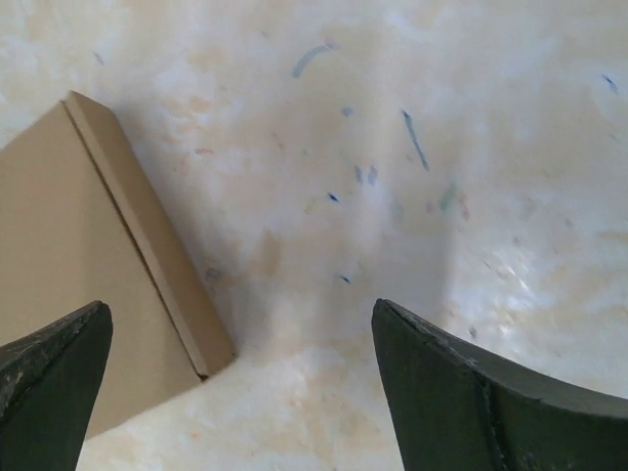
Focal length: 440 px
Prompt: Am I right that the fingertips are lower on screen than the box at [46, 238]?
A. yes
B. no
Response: A.

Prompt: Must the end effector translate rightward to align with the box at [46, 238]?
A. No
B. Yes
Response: A.

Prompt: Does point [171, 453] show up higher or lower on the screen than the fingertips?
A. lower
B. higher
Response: A.

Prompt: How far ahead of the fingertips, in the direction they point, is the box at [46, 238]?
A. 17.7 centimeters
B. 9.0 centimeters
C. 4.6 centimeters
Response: C.

